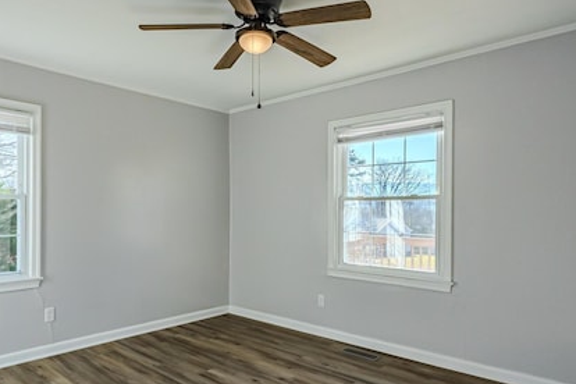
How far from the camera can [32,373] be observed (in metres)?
3.34

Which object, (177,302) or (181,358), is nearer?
(181,358)

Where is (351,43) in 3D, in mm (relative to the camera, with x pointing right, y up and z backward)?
(477, 1136, -3550)

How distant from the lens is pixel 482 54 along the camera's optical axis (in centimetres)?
374

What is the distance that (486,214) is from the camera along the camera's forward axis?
12.0 feet

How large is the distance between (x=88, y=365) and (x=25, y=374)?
47 cm

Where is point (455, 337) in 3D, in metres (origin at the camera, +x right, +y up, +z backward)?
(1.38, -1.21, -3.74)

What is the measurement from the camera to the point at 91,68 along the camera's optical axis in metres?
3.97

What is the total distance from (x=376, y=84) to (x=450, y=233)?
5.05 feet

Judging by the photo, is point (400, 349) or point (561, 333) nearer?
point (561, 333)

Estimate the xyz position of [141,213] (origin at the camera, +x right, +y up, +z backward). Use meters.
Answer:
(-1.55, -0.23, -4.57)

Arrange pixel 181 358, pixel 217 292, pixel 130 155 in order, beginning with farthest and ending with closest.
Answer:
1. pixel 217 292
2. pixel 130 155
3. pixel 181 358

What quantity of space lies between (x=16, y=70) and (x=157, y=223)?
1.96 meters

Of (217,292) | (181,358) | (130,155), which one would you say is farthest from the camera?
(217,292)

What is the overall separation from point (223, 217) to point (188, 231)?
0.57 meters

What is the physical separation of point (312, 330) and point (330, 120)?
2.20 meters

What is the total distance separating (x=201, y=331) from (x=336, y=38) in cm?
317

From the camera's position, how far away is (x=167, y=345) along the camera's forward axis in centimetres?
413

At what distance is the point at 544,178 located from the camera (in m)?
3.42

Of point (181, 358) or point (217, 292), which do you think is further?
point (217, 292)

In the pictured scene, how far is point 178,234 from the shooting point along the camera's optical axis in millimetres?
4966

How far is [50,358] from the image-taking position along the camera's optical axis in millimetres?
3680

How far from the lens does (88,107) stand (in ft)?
13.7
